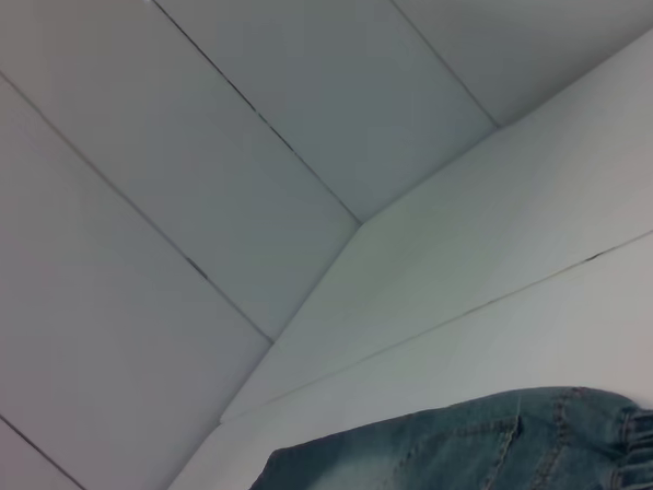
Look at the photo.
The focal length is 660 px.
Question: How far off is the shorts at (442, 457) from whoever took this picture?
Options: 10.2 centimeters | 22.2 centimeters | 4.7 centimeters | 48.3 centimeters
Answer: 48.3 centimeters

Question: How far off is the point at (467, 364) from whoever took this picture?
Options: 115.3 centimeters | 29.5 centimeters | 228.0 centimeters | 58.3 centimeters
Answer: 58.3 centimeters

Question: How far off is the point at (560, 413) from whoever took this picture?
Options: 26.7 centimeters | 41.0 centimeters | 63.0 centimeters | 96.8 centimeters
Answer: 41.0 centimeters

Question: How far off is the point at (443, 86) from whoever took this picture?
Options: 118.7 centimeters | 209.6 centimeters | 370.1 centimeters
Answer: 118.7 centimeters

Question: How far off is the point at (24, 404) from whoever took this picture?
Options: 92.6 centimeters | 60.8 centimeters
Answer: 92.6 centimeters

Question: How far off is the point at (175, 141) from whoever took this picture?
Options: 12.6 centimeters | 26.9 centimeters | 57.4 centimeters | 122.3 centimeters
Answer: 122.3 centimeters

